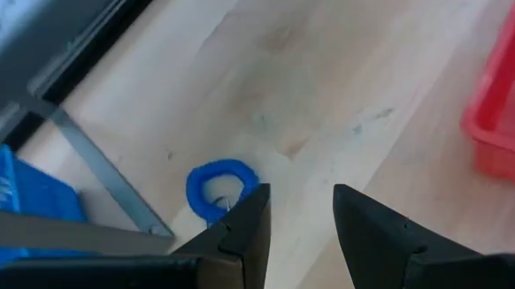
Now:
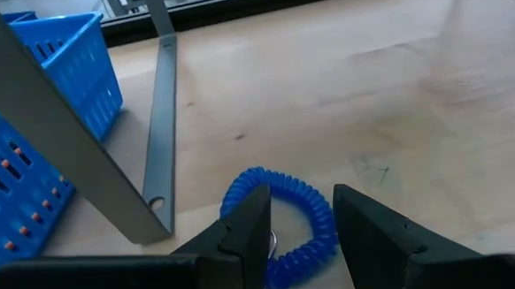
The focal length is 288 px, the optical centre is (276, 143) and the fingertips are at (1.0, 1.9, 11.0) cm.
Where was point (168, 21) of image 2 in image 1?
[45, 103]
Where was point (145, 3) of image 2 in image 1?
[16, 103]
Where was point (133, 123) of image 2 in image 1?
[93, 196]
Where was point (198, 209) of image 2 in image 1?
[179, 213]
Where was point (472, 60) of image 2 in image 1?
[278, 1]
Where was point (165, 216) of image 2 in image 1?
[164, 232]
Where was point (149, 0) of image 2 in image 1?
[18, 98]
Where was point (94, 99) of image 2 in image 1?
[58, 203]
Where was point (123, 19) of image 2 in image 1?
[9, 129]
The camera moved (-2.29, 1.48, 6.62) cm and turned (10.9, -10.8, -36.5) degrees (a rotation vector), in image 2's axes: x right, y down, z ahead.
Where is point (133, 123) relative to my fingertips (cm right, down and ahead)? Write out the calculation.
Match in image 1: (93, 196)
Lens distortion: small, but the parallax is too slight for a reliable depth
Estimated depth ≈ 17.1 cm
Right of the camera = (x − centre x) × depth ÷ focal length = (133 − 276) × 17.1 ÷ 288 = -8.5 cm
Down from the camera = (y − centre y) × depth ÷ focal length = (123 − 143) × 17.1 ÷ 288 = -1.2 cm
Offset = (right, down, depth) − fingertips = (-8.5, -1.2, 17.1) − (1.0, 1.9, 11.0) = (-9.5, -3.1, 6.1) cm
Would closing now pinch that exact spot? no
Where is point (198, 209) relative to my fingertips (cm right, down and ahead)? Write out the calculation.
Match in image 1: (179, 213)
Lens distortion: small
With the camera's turn undone = (179, 213) rotated by (-10.9, 10.8, 36.5) degrees = (192, 209)
Shift in x = 192 − 198 = -6 px, too small to triangulate
Estimated depth ≈ 12.6 cm
Right of the camera = (x − centre x) × depth ÷ focal length = (198 − 276) × 12.6 ÷ 288 = -3.4 cm
Down from the camera = (y − centre y) × depth ÷ focal length = (209 − 143) × 12.6 ÷ 288 = 2.9 cm
Offset = (right, down, depth) − fingertips = (-3.4, 2.9, 12.6) − (1.0, 1.9, 11.0) = (-4.4, 1.0, 1.6) cm
Would closing now pinch that exact spot? maybe
